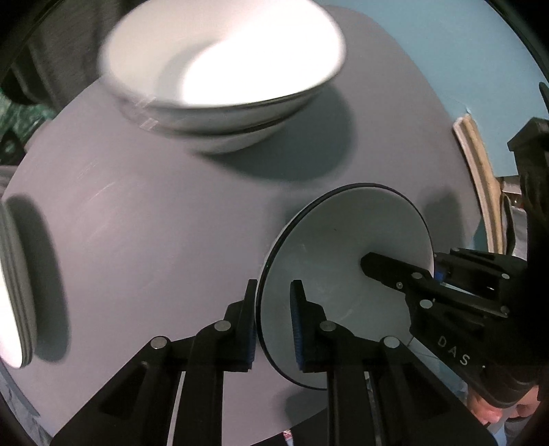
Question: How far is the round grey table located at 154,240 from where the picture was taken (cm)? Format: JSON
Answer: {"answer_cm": 11.4}

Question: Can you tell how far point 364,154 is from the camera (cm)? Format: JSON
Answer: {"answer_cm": 14.4}

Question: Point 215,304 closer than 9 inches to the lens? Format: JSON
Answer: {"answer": true}

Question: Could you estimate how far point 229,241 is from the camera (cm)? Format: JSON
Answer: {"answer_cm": 12.5}

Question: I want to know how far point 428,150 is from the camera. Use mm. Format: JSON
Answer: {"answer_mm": 166}

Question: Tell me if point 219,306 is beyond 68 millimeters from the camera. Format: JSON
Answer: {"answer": true}

